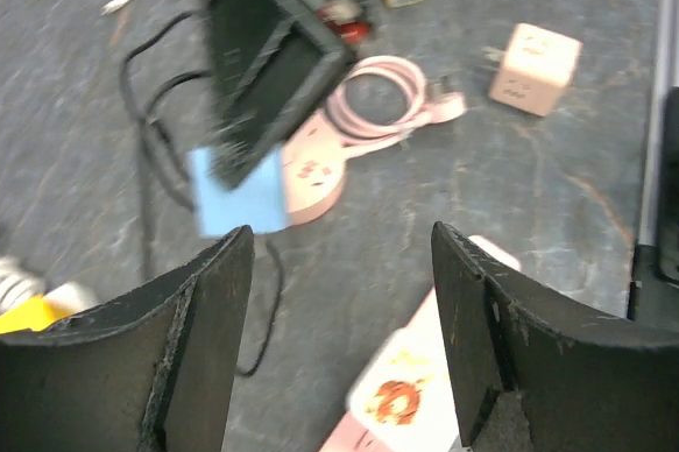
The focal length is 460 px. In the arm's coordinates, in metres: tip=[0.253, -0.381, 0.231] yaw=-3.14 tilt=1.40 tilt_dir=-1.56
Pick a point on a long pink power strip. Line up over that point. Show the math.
Long pink power strip: at (400, 416)
Going straight down, the gripper lands at: (357, 351)
Offset right in the picture ≈ 0.024 m
Offset up in the picture ≈ -0.047 m
Picture right, in the arm's axes = (cos(yaw), sin(yaw)) = (cos(-3.14), sin(-3.14)) = (-1.000, -0.002)
Picture up, in the arm's axes = (-sin(yaw), cos(yaw)) = (0.002, -1.000)
Move = offset right × picture right + offset up × picture up = 0.024 × (-1.000, -0.002) + (-0.047) × (0.002, -1.000) = (-0.024, 0.047) m
Goal = tip + move = (0.253, -0.381) + (-0.024, 0.047) = (0.229, -0.334) m
Distance to move = √((-0.024)² + 0.047²) = 0.053 m
Lined up before moving (within 0.02 m)? 0.053 ≥ 0.02, so no
